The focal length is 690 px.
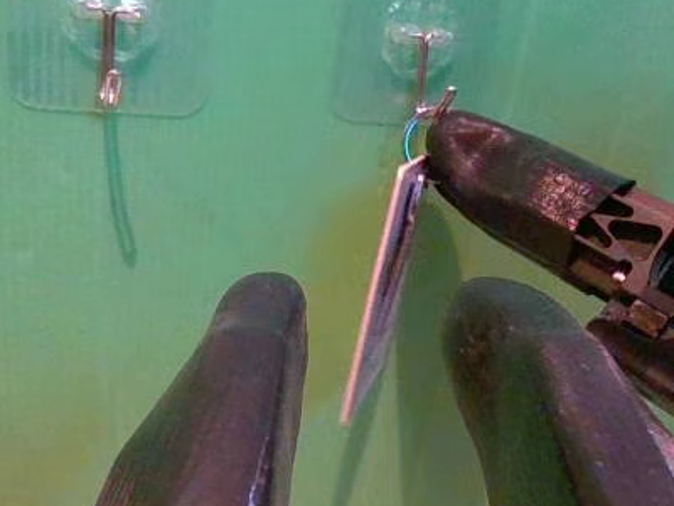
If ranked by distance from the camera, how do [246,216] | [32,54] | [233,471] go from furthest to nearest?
[246,216]
[32,54]
[233,471]

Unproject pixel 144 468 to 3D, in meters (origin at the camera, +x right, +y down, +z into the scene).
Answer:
(-0.019, 0.021, 0.067)

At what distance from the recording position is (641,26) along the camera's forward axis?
236mm

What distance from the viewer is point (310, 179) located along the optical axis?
21.6cm

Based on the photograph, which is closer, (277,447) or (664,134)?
(277,447)

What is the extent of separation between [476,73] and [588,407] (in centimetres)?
17.0

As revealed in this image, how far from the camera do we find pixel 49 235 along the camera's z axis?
19.5cm

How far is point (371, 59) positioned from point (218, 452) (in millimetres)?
164

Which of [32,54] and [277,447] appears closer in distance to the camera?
[277,447]

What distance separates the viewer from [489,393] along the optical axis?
0.282 ft

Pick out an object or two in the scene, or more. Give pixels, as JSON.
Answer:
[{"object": "white tag", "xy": [378, 290]}]

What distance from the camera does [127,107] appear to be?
18.8cm

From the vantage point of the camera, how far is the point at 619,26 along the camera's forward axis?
0.23m

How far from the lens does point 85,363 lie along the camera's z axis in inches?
8.44

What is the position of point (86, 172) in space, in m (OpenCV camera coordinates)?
(-0.070, -0.022, 0.192)

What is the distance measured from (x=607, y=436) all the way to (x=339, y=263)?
0.551 feet

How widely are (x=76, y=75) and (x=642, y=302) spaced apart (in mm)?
152

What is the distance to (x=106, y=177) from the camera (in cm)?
19.4
